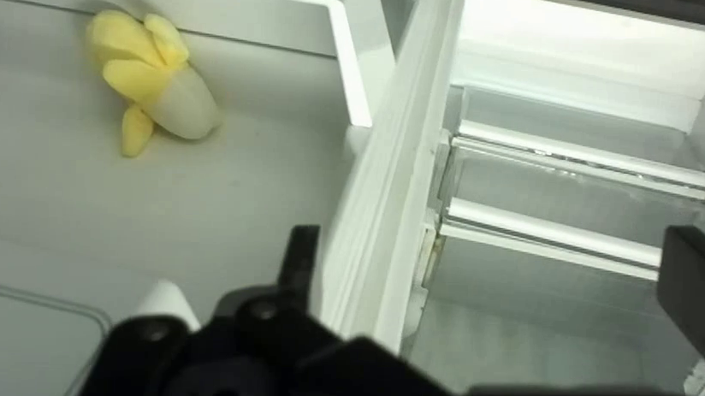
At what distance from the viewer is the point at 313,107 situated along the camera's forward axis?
1.801 ft

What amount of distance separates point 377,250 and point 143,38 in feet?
0.87

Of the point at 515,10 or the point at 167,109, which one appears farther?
the point at 515,10

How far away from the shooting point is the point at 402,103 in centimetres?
51.2

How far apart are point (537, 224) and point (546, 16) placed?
0.47 m

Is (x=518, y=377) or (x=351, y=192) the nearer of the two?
(x=351, y=192)

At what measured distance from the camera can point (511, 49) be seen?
3.911 ft

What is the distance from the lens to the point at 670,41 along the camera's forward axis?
111.2 cm

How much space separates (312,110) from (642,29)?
82.6 centimetres

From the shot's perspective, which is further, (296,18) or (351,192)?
(296,18)

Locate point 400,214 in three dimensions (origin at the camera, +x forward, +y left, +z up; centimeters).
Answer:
(45.2, -3.5, -1.1)

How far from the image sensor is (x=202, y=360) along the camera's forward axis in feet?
0.37

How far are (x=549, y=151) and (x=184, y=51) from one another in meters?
0.67

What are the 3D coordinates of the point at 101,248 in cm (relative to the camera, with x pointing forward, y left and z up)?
(44.3, 17.5, -3.5)

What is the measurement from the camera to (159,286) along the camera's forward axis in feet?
0.65

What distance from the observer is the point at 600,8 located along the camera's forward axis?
111.8 cm

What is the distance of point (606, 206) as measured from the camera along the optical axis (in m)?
1.02

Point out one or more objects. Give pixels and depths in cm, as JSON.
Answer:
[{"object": "bananas", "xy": [154, 73], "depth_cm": 49.9}]
